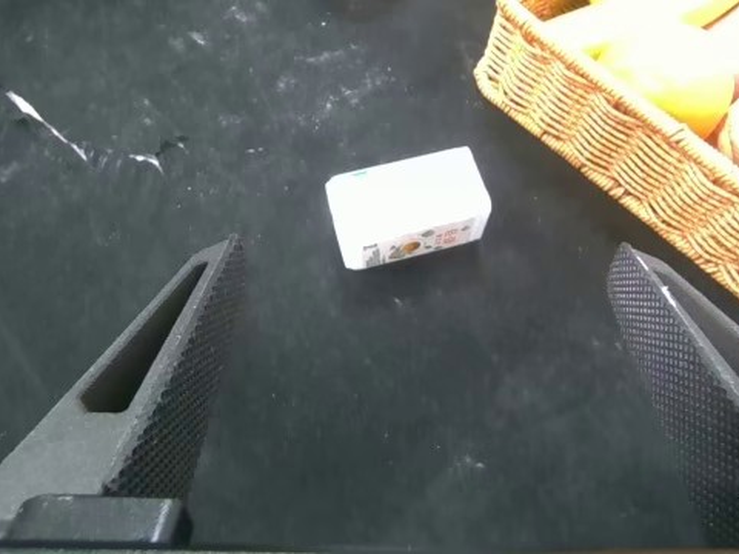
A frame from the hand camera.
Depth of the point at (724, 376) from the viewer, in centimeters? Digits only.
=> 8.1
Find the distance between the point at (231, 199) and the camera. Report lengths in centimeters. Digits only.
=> 30.3
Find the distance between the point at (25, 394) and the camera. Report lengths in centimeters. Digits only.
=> 26.0
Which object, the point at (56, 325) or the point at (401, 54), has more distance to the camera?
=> point at (401, 54)
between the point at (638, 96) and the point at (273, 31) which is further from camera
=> point at (273, 31)
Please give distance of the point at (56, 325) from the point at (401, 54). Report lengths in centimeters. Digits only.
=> 27.3
